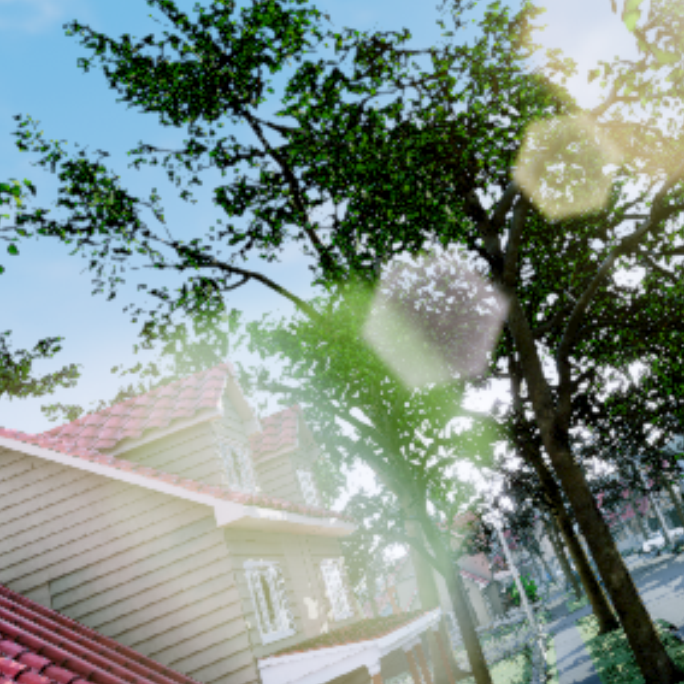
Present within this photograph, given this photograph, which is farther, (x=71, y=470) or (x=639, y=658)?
(x=639, y=658)

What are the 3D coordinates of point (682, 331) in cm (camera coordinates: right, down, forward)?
(1044, -29, 2207)

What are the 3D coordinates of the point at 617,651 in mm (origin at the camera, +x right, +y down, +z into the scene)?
(9654, 10482, 26700)

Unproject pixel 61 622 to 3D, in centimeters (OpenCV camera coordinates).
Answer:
(-429, 442, 1479)

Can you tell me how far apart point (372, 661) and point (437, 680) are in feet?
90.9

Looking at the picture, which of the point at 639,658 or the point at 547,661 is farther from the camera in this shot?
the point at 547,661

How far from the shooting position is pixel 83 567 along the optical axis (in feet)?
50.3

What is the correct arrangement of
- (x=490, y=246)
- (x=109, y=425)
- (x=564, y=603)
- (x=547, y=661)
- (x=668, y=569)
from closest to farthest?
(x=109, y=425)
(x=490, y=246)
(x=547, y=661)
(x=668, y=569)
(x=564, y=603)

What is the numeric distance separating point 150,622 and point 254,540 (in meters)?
2.18

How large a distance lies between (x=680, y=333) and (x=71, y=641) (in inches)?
633

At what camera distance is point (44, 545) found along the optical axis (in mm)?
15578

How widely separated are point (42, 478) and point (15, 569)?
59.7 inches

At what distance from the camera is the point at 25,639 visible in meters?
13.3

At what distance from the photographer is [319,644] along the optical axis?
14850 mm

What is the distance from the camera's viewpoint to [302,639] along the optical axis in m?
16.8

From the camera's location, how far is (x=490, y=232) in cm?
2238

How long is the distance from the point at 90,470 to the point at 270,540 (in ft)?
12.5

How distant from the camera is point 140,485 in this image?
1513cm

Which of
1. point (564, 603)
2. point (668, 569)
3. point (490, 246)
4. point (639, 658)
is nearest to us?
point (639, 658)

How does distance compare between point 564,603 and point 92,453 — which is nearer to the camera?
point 92,453

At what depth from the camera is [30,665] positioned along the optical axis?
1251 centimetres

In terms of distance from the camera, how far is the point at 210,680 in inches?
561

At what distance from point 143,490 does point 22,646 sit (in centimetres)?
296
